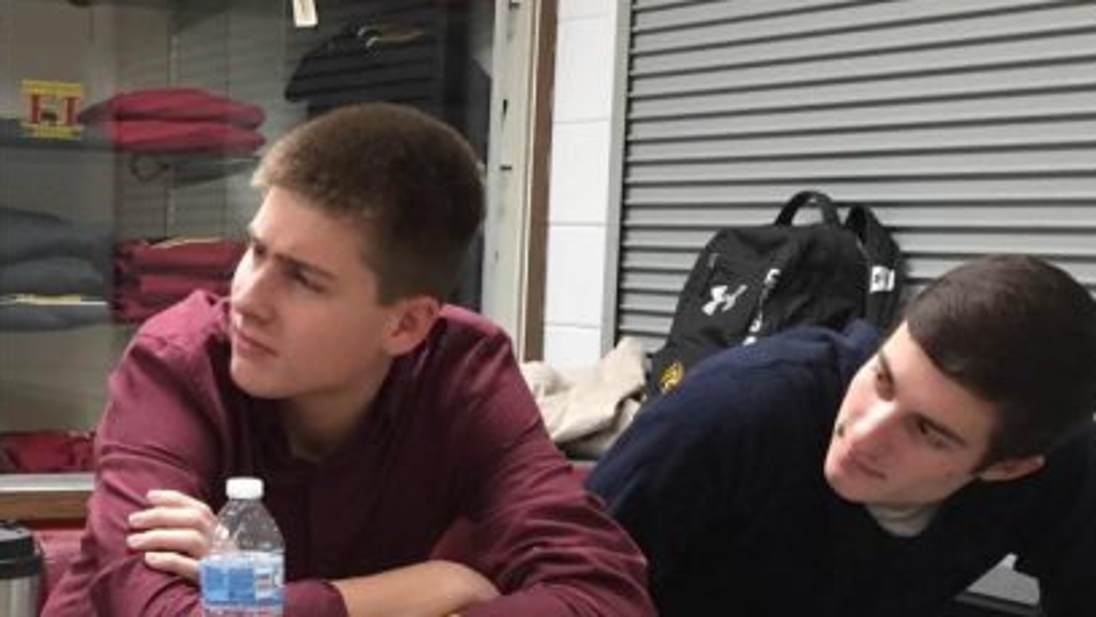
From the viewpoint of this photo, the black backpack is 3.45 m away.
